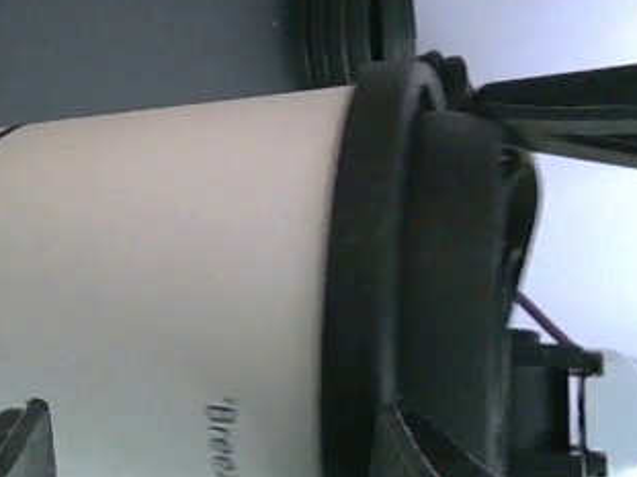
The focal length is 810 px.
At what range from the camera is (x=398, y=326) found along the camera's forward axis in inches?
4.11

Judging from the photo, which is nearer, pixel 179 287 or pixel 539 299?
pixel 179 287

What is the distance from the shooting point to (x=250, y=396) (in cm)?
10.7

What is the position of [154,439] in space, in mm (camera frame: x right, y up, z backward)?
(-23, -29, -115)

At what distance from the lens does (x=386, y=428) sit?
0.09 m

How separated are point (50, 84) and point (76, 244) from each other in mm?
120

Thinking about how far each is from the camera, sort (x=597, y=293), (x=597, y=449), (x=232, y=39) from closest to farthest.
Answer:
1. (x=232, y=39)
2. (x=597, y=449)
3. (x=597, y=293)

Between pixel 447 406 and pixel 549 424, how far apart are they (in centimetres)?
33.0

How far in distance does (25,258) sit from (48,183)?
0.01 meters

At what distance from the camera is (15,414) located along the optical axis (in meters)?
0.09

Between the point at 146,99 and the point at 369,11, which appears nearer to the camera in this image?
the point at 146,99

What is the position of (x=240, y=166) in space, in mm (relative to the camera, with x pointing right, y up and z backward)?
(-11, 10, -115)

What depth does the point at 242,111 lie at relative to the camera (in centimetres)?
12.6

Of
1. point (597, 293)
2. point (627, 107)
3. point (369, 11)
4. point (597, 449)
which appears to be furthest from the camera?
point (597, 293)

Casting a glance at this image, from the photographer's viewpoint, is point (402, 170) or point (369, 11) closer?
point (402, 170)

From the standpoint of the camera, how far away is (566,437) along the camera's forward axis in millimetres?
413

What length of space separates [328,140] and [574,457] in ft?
1.11

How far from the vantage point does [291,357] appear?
0.345 ft

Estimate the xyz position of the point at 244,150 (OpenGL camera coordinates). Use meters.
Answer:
(-0.011, 0.013, -0.117)

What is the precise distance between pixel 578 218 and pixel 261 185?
0.66m

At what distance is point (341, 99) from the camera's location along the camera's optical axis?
0.398 feet

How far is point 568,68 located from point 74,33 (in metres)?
0.54

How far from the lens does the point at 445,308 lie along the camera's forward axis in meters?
0.11
